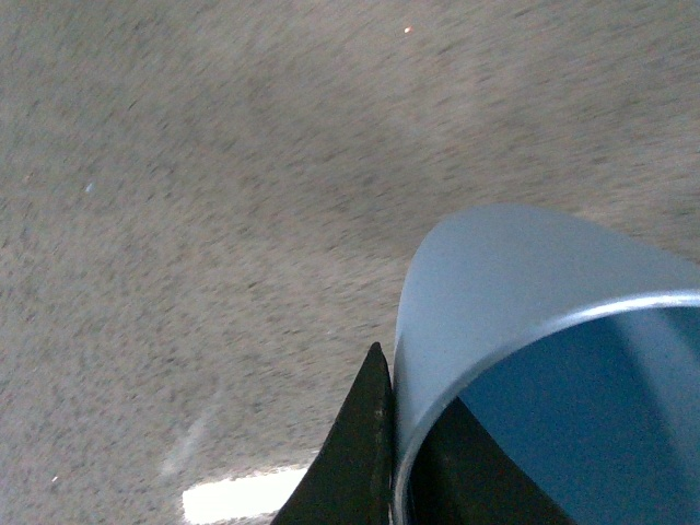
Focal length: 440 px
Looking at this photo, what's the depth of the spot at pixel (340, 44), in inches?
8.7 in
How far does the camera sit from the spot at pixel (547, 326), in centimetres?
6.1 cm
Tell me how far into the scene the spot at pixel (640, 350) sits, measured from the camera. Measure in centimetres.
12.1 cm
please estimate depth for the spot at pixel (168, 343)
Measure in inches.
9.9 in
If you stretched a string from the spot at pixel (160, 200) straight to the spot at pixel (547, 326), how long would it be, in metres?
0.233 m
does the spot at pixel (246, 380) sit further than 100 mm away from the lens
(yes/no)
yes
